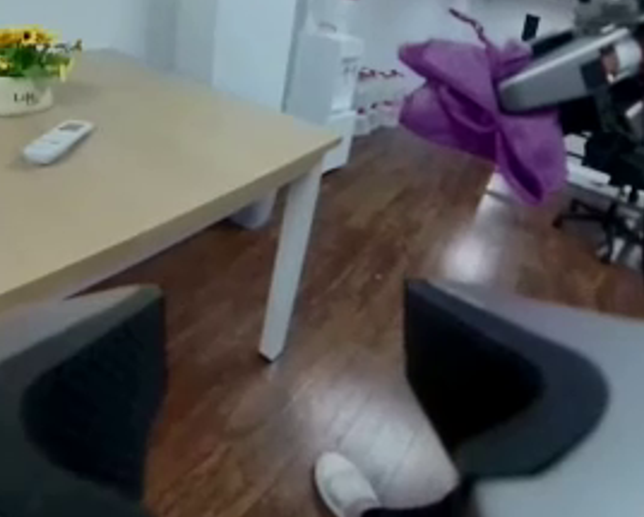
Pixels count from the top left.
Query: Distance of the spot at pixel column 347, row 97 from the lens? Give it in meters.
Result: About 1.784 meters
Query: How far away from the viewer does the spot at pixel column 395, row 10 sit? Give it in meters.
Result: About 2.475 meters
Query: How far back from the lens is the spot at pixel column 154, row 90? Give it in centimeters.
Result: About 71.6 centimeters
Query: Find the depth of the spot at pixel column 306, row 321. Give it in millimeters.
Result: About 1221 millimeters
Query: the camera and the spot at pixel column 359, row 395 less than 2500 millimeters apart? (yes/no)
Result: Yes
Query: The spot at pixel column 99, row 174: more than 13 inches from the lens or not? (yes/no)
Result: Yes
